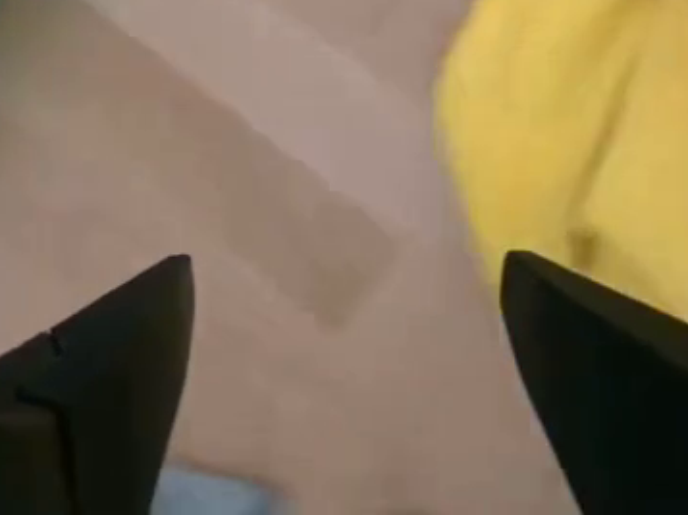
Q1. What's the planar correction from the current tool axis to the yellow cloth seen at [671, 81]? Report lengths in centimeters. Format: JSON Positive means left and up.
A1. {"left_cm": -12.2, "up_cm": 1.0}

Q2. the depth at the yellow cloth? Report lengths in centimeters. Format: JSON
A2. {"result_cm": 21.3}

